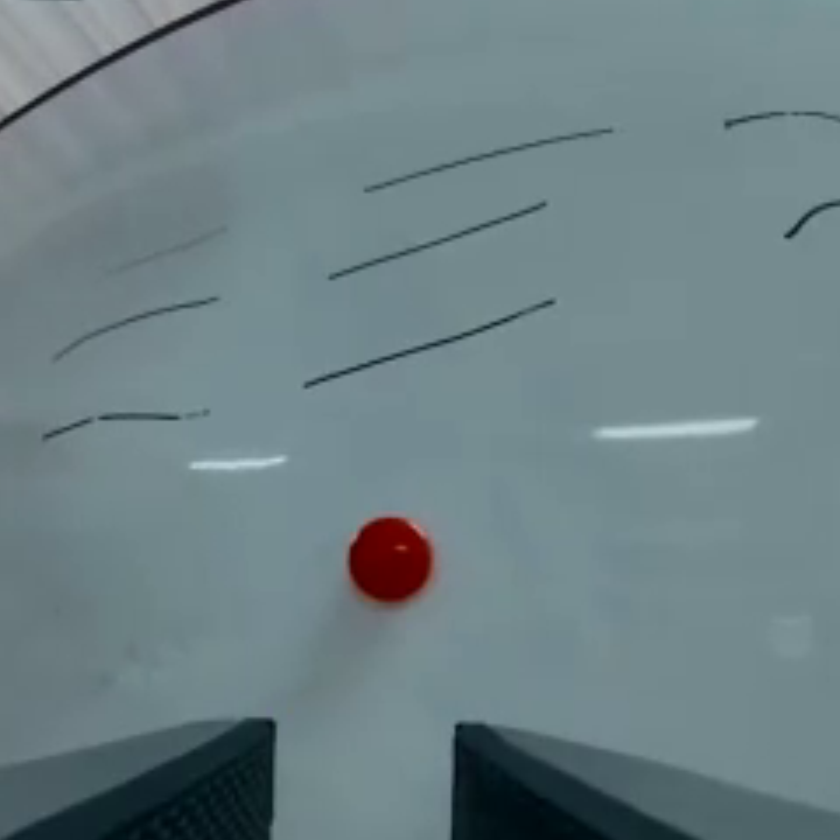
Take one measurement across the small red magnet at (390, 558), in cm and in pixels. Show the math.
Physical span ≈ 2.9 cm
Opposite edges: (390, 516), (390, 603)
Span in the image = 603 - 516 = 87 px
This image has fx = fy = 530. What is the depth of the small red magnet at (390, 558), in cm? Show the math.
Depth = focal length · physical span / span in the image = 530 · 2.9 / 87 = 17.7 cm
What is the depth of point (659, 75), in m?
0.194
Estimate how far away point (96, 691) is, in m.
0.199
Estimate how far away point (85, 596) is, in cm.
21.5
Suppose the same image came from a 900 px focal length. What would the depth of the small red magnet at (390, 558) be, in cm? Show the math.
Depth = focal length · physical span / span in the image = 900 · 2.9 / 87 = 30.0 cm
